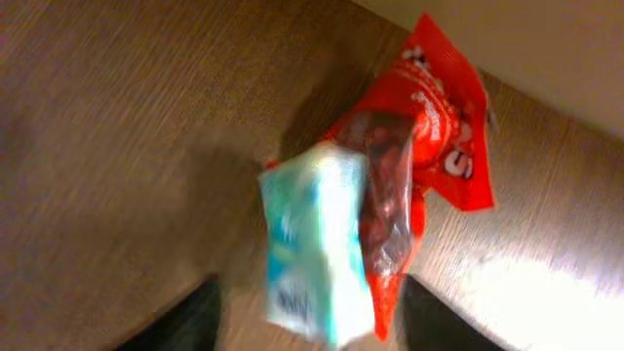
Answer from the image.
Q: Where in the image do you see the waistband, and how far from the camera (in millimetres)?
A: I can't find the waistband in this picture.
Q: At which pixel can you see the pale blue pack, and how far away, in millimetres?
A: 314,243, 136 mm
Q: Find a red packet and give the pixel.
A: 434,146
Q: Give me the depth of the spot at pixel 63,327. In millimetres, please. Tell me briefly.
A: The spot at pixel 63,327 is at a depth of 180 mm.
